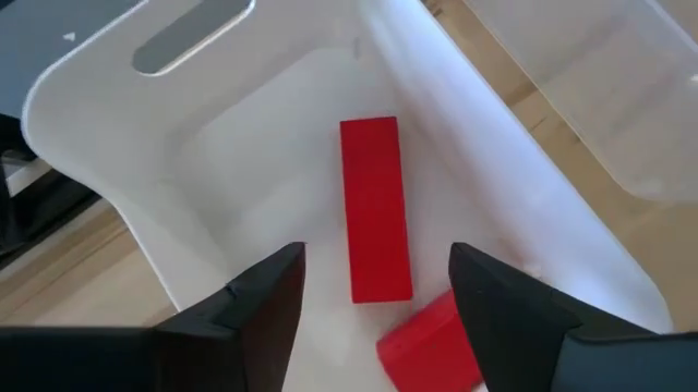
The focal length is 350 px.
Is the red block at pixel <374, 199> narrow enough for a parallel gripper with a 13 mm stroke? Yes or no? No.
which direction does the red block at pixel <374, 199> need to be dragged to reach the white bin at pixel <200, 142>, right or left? left
